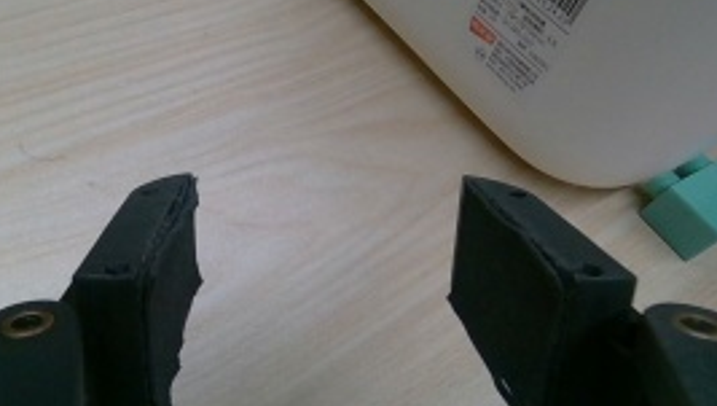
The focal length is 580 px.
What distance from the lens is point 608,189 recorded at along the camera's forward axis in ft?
0.648

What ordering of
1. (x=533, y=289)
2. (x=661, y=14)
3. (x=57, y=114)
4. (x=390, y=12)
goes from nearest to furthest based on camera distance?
(x=533, y=289) → (x=661, y=14) → (x=57, y=114) → (x=390, y=12)

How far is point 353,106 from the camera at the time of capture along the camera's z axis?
195 millimetres

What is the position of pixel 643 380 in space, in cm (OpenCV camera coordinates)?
(3.3, 2.1, 7.3)

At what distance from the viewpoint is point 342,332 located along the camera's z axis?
0.150 metres

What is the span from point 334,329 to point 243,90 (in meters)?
0.085

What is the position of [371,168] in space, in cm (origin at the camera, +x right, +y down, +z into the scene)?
(0.3, -1.1, 18.2)

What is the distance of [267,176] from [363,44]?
0.071 m

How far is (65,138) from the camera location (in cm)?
16.3

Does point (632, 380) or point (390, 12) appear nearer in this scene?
point (632, 380)

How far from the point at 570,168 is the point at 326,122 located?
7.4 cm

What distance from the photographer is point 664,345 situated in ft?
0.231

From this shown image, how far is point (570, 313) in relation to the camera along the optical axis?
7.7 cm

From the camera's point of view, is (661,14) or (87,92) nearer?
(661,14)

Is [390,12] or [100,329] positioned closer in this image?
[100,329]

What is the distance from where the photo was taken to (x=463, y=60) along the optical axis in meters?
0.181

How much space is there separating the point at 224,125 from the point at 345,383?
0.282ft

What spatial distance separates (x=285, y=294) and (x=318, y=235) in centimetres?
2.1

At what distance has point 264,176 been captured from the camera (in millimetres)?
171

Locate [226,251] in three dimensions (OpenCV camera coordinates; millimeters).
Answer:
(-36, 13, 155)

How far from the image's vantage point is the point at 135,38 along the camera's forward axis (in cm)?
19.1

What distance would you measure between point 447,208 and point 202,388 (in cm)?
8.8

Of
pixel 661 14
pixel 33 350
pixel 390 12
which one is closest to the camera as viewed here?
pixel 33 350
